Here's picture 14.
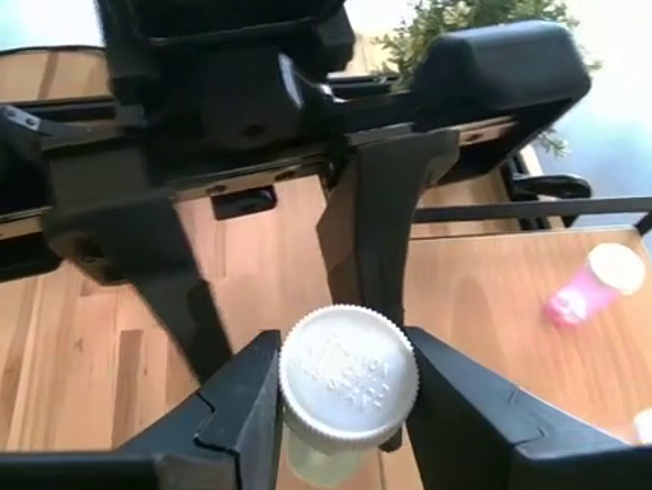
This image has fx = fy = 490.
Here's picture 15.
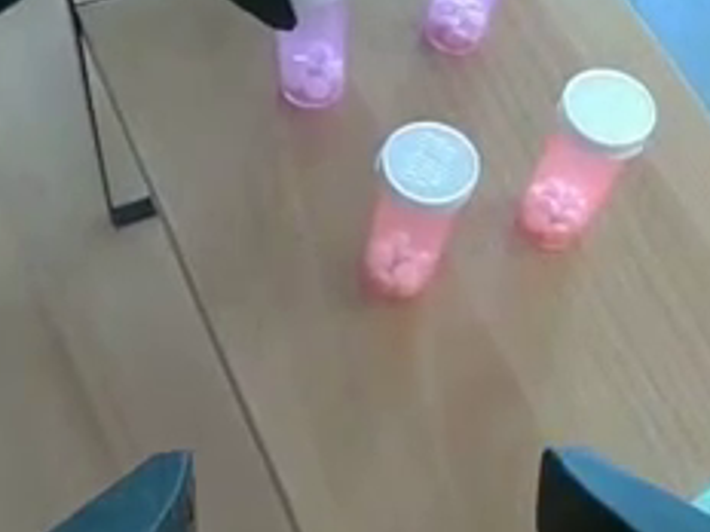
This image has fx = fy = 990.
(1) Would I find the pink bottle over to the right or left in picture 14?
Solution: Right.
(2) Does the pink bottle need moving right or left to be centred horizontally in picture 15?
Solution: Left.
